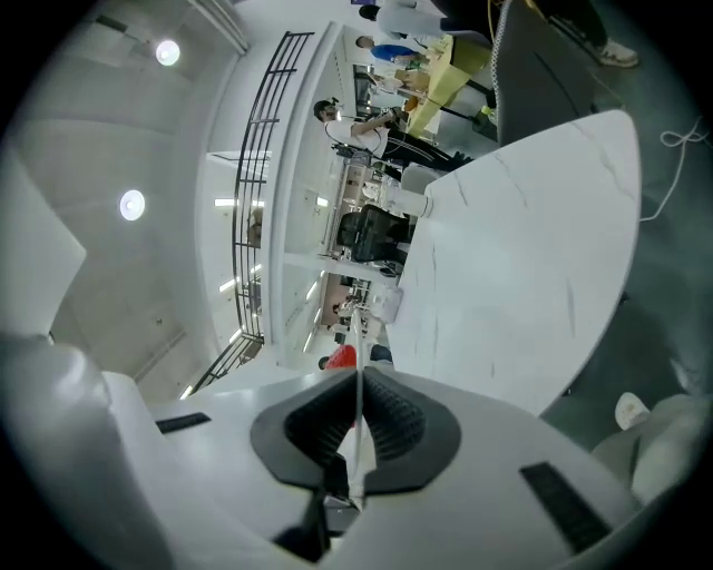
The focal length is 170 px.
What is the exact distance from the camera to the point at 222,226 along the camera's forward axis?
4733 millimetres

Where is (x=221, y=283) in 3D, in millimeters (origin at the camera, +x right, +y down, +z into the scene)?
(-5184, -100, 5281)

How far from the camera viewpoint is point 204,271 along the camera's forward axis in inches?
151.14

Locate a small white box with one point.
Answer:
[384,301]

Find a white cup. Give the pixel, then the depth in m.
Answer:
(410, 200), 0.565 m

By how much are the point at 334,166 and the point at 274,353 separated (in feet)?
15.279

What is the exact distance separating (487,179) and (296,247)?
4.143m

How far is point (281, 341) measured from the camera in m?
4.163

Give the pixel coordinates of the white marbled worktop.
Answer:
(524, 255)

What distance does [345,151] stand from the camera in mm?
1577

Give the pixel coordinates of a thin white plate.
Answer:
(358, 452)

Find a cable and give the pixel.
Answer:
(668,139)

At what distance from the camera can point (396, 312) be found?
75.4 centimetres

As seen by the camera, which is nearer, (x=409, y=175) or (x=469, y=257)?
(x=469, y=257)

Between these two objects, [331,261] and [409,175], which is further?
[331,261]

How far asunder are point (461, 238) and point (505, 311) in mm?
223

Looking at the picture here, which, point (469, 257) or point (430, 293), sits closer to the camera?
point (469, 257)

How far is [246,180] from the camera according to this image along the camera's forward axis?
2.816m

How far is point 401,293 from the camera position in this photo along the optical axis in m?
0.731

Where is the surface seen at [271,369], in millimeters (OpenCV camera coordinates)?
(-1171, 1105, 1958)

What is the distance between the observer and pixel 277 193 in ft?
9.248

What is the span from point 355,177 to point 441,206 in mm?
3107
